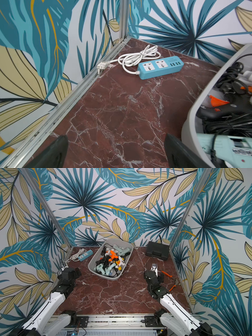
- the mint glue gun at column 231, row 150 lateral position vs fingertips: 22.2 centimetres right
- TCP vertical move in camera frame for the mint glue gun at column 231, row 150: down
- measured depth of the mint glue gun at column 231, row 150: 19.6 centimetres
